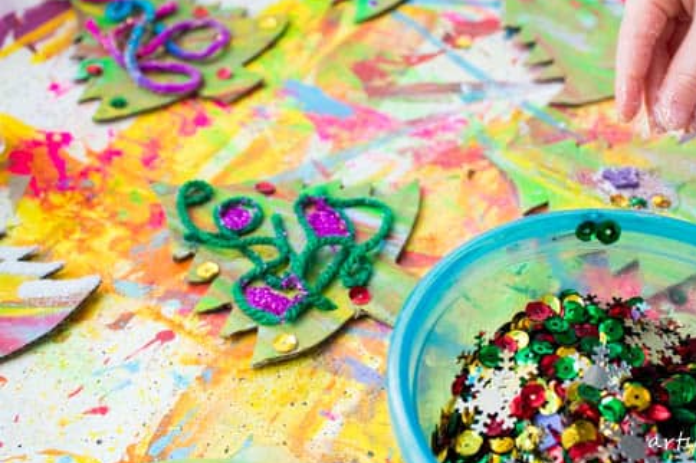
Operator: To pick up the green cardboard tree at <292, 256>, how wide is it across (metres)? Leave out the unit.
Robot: 0.09
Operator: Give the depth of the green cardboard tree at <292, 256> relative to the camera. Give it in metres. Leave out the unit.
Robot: 0.52
